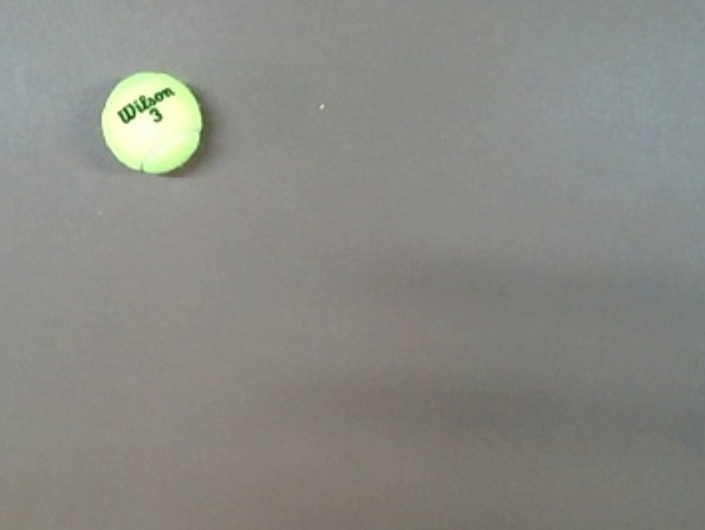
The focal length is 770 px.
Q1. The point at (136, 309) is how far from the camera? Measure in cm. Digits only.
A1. 58.0

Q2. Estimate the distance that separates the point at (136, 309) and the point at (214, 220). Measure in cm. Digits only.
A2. 9.2

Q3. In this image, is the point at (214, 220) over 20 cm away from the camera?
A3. Yes

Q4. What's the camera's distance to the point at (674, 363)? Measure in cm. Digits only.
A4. 64.3

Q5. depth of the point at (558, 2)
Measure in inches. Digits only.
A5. 23.4

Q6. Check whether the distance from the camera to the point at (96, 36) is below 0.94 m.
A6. Yes

